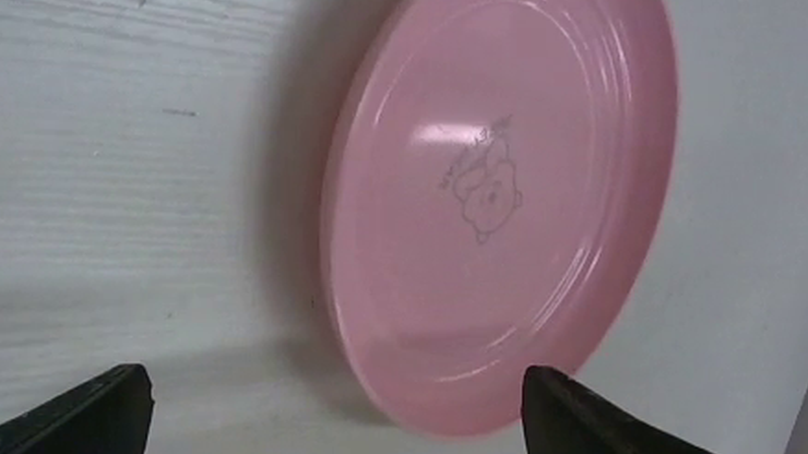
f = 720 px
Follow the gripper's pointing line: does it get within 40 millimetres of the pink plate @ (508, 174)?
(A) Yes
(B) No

B

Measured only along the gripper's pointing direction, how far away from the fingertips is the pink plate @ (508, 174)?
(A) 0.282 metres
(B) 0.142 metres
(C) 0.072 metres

B

